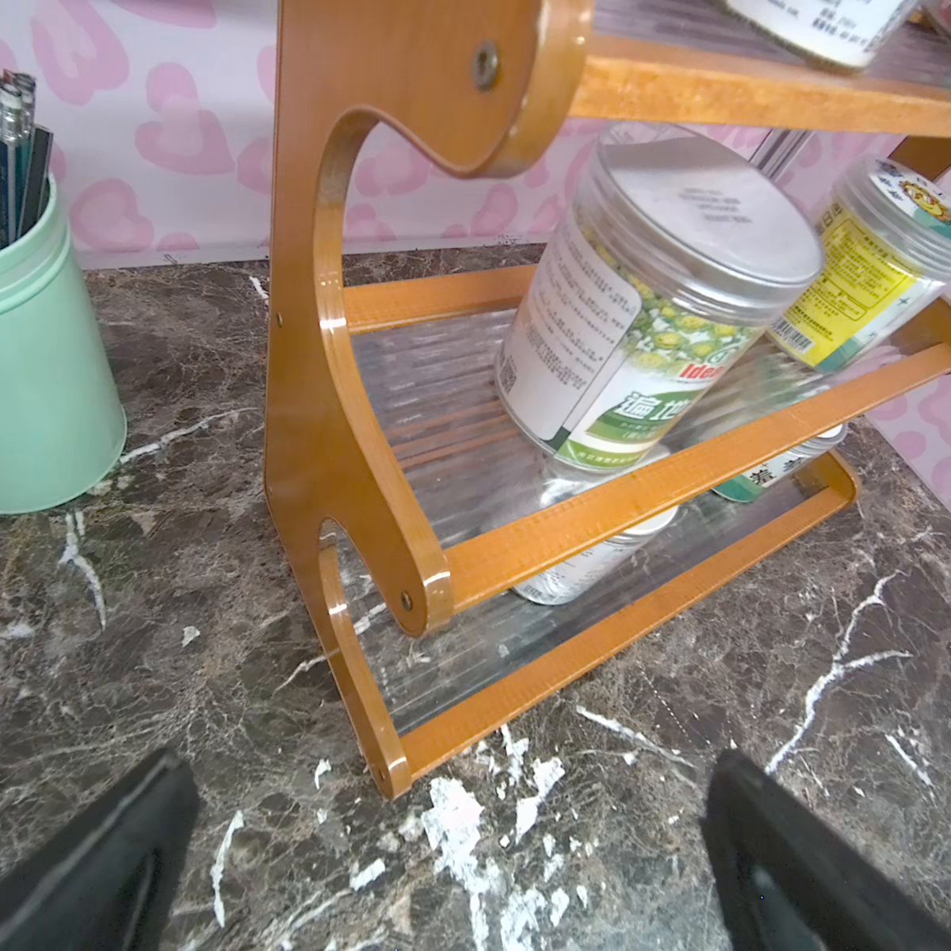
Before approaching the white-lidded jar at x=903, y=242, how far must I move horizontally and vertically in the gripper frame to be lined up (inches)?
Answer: right by 9.3 inches and up by 2.5 inches
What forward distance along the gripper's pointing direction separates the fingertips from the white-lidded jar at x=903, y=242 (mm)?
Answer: 233 millimeters
